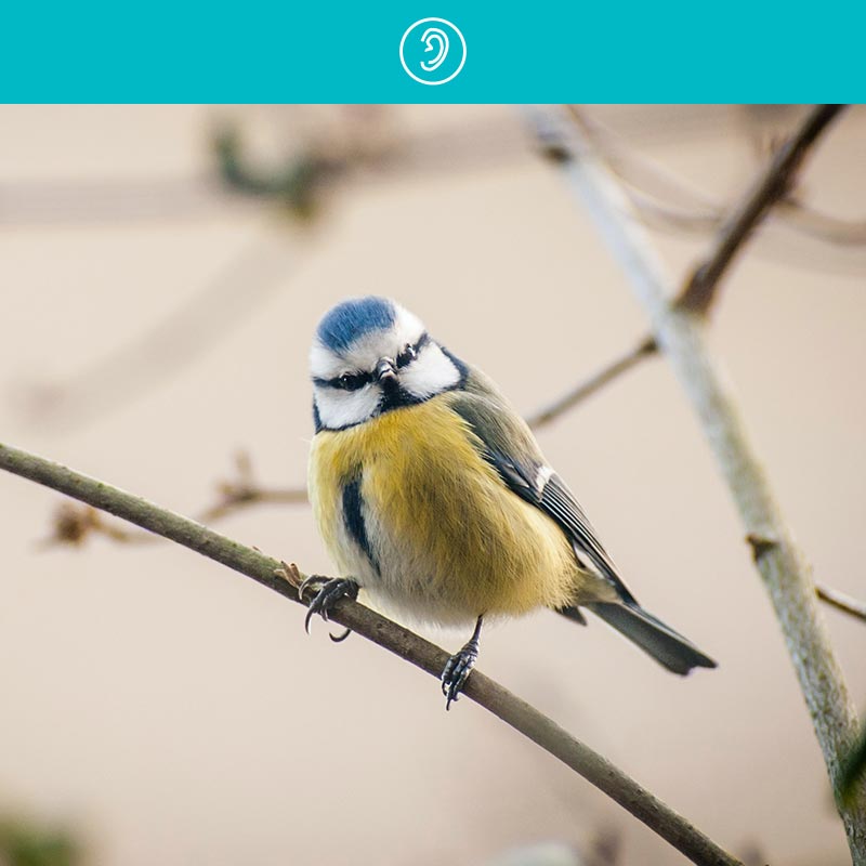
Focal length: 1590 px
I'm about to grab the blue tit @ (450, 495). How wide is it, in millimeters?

About 58 mm, judging by the image.

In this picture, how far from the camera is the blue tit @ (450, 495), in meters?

The depth is 0.305 m.

